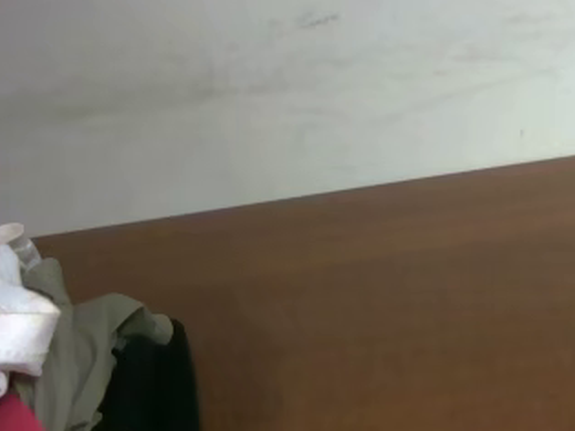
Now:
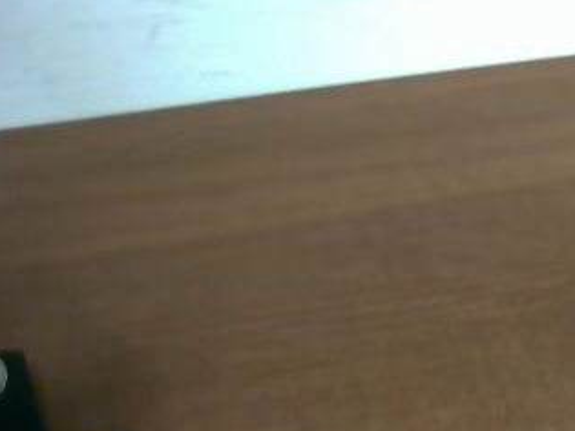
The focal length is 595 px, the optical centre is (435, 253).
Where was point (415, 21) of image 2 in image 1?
[498, 120]
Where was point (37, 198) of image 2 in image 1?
[204, 250]
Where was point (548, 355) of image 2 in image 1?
out of view
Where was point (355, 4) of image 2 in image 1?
[451, 109]
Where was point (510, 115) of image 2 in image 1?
out of view
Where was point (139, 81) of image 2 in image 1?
[287, 175]
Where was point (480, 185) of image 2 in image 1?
[555, 225]
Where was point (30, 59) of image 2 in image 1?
[214, 158]
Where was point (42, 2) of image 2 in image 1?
[230, 115]
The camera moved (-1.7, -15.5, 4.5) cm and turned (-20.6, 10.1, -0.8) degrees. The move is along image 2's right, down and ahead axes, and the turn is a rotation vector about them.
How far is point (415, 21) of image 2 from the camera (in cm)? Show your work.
Same point in image 1: (498, 120)
Lens distortion: small
Corrected for the turn = (498, 120) rotated by (20.6, -10.1, 0.8) degrees = (397, -135)
Parallax in y = -135 - 21 = -156 px
Pixels from centre = -135 - 253 = -388 px
Depth = (focal length * move down - pixels from centre * move ahead) / parallax = (595 * (-15.5) - (-388) * 4.5) / (-156) = (-9222.5 - (-1746)) / (-156) = -7476.5 / (-156) = 47.9 cm
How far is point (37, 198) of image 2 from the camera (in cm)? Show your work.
Same point in image 1: (204, 250)
Lens distortion: small
Corrected for the turn = (204, 250) rotated by (20.6, -10.1, 0.8) degrees = (50, 9)
Parallax in y = 9 - 198 = -189 px
Pixels from centre = 9 - 253 = -244 px
Depth = (focal length * move down - pixels from centre * move ahead) / parallax = (595 * (-15.5) - (-244) * 4.5) / (-189) = (-9222.5 - (-1098)) / (-189) = -8124.5 / (-189) = 43.0 cm
